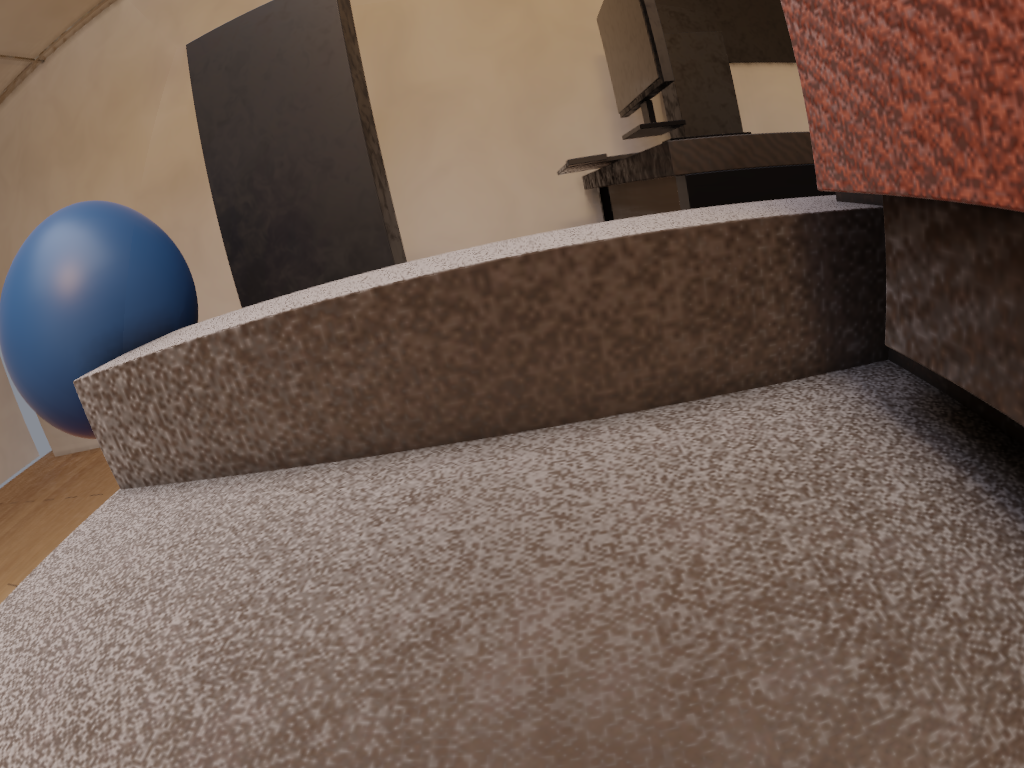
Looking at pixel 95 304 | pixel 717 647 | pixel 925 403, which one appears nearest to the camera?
pixel 717 647

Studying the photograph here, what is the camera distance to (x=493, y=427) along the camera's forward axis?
0.401 m

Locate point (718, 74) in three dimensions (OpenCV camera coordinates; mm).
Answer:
(800, -1199, 1548)

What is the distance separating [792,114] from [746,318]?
87.05 inches

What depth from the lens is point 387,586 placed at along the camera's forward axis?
0.834 ft

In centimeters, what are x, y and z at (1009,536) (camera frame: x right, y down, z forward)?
(25.6, 7.8, 15.4)

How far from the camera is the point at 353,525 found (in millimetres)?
318

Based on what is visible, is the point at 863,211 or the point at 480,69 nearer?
the point at 863,211

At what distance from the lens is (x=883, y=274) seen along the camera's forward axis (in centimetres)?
33.9

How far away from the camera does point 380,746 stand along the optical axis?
158 millimetres

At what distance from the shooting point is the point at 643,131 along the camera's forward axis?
4.310 feet

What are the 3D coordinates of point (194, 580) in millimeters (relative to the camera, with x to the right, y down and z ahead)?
(-222, 137, 278)

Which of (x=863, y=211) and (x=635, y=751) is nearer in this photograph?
(x=635, y=751)

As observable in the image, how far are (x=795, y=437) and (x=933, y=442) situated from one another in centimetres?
10.2

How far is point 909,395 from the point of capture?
0.303 metres

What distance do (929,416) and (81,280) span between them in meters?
0.852

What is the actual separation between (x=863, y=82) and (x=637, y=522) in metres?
0.276

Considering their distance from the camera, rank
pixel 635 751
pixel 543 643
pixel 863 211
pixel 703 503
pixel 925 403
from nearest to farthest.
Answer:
pixel 635 751
pixel 543 643
pixel 703 503
pixel 925 403
pixel 863 211

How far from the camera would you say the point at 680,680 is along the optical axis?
0.537ft

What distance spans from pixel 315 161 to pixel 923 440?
830 millimetres

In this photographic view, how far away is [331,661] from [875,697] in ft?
0.783

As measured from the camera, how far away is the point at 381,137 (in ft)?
6.426
